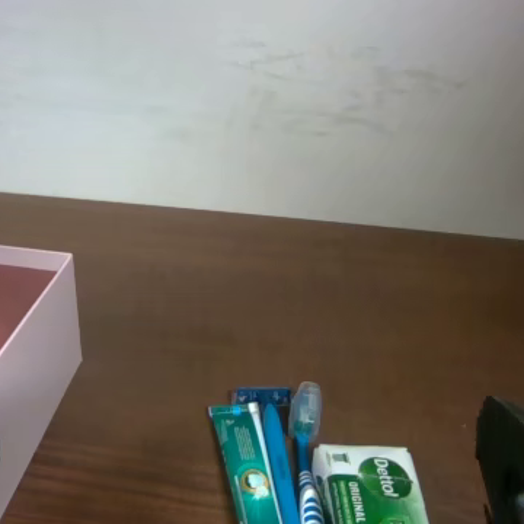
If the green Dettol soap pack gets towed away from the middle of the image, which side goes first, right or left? Right
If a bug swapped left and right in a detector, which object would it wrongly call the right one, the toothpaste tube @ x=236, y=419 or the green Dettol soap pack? The toothpaste tube
